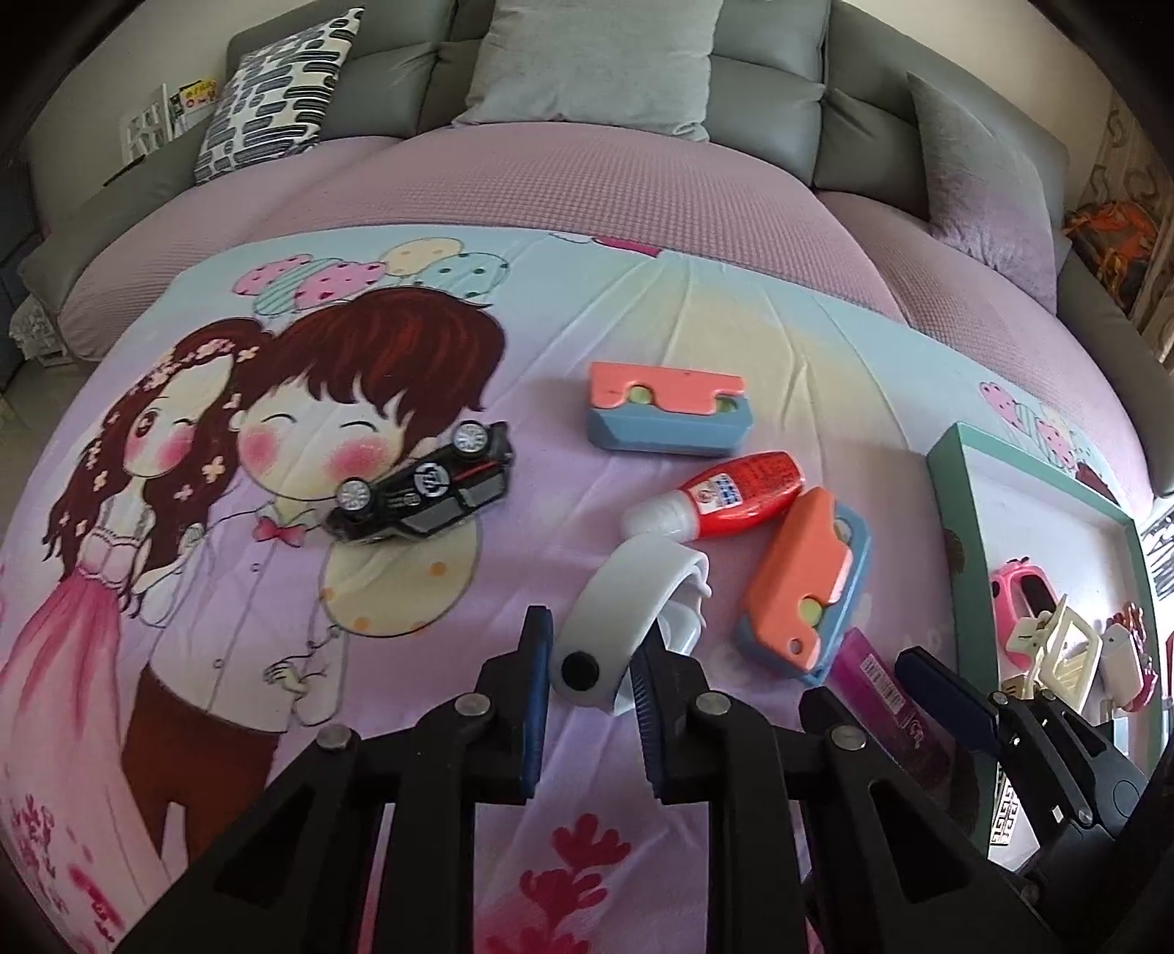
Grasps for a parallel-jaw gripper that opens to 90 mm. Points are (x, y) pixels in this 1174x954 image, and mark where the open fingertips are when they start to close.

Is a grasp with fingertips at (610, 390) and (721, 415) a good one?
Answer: No

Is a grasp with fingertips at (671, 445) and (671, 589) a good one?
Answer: No

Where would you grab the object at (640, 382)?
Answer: [[564, 414], [758, 415]]

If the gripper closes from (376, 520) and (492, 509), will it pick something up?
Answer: No

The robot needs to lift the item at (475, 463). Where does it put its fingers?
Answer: [[408, 458], [478, 577]]

